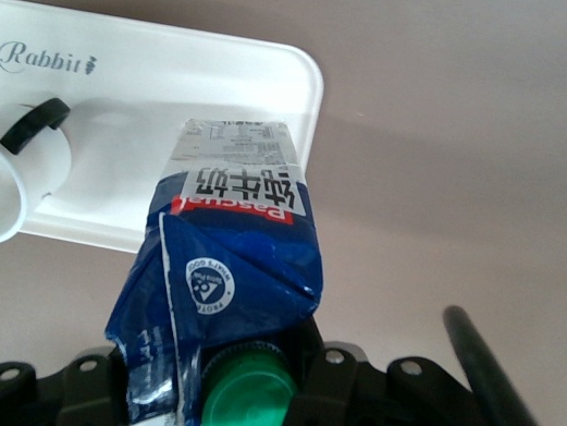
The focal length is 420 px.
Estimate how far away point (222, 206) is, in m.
0.130
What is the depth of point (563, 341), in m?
0.436
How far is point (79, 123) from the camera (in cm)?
37.4
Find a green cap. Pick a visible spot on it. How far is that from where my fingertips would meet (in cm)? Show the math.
Where the fingertips would meet: pixel (228, 319), depth ≈ 16.4 cm
Green cap: pixel (245, 391), depth ≈ 10.4 cm
Forward = object depth - fingertip depth = 10.4 - 16.4 = -6.0 cm
Right of the fingertips ≈ 0.8 cm
Down from the fingertips ≈ -0.4 cm
Straight-line distance = √(forward² + right² + down²) = √((-6.0)² + 0.8² + (-0.4)²) = 6.1 cm
